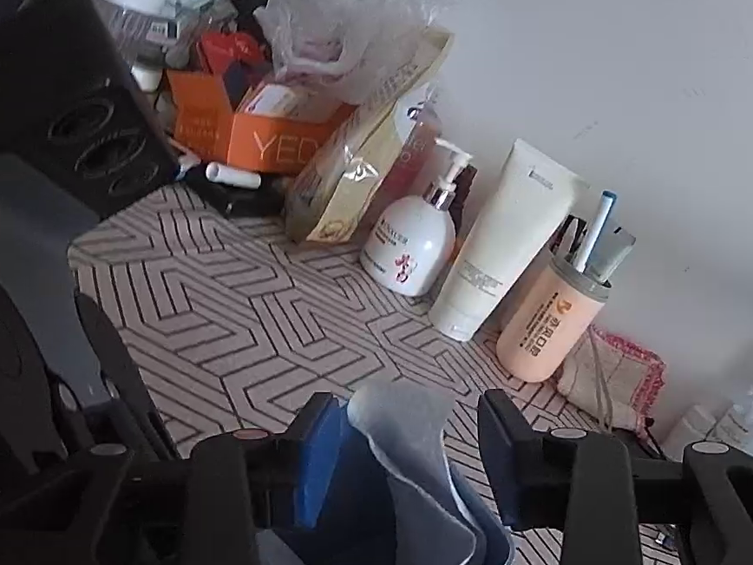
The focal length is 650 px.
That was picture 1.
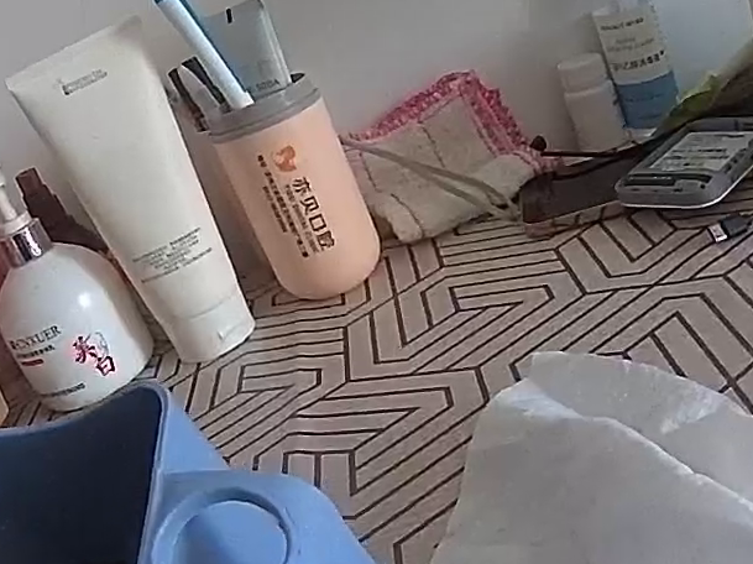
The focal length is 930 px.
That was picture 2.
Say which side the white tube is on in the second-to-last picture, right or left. right
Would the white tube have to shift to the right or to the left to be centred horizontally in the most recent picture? right
